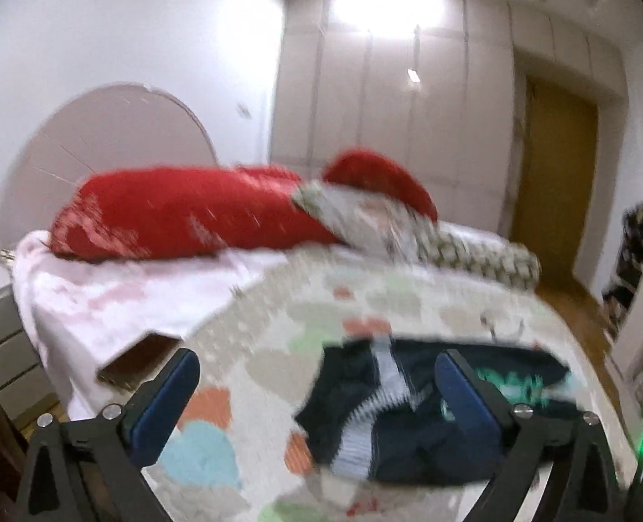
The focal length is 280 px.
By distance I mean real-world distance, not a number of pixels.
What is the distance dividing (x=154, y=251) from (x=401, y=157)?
1985 mm

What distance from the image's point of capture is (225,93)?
1743 millimetres

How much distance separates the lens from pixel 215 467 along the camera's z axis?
0.218 m

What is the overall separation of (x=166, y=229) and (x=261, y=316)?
15.26 inches

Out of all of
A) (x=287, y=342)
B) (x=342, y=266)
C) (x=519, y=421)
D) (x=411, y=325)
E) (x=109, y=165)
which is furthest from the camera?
(x=109, y=165)

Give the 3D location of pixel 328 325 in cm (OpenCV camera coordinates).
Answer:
(1.3, 11.9, 50.5)

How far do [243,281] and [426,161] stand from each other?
1925 mm

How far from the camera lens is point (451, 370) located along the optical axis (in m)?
0.093

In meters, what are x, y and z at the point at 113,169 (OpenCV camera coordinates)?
(-1.077, -0.488, 1.104)

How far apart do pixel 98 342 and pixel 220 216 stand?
18.45 inches

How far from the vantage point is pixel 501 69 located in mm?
1520

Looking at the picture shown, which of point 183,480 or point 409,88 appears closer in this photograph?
point 183,480

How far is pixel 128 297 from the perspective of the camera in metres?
0.507

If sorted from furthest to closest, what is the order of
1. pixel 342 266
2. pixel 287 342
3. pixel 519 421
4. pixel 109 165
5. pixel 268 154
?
pixel 268 154, pixel 109 165, pixel 342 266, pixel 287 342, pixel 519 421

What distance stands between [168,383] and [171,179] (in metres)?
0.764

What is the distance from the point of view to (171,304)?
51.3 centimetres

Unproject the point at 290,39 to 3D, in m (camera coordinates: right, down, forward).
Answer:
(-0.280, -2.101, 2.027)

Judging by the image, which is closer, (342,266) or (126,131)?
(342,266)

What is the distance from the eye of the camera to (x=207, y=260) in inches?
29.34

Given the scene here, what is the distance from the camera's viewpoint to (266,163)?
250.8 centimetres

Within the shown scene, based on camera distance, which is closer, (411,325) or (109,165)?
(411,325)

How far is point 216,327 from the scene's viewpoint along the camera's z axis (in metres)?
0.450

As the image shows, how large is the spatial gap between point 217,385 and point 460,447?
12.79 inches
